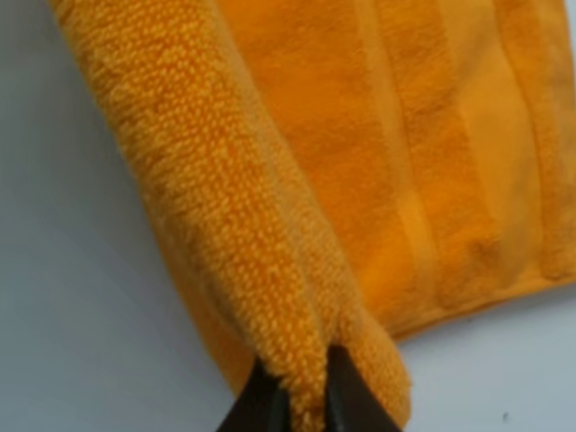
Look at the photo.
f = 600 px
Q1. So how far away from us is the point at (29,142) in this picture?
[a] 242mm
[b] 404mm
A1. a

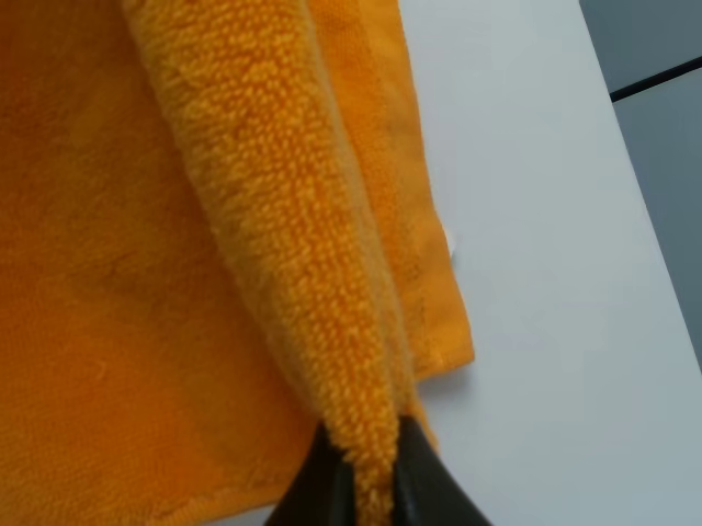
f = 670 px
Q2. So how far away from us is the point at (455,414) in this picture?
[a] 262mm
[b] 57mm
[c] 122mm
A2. a

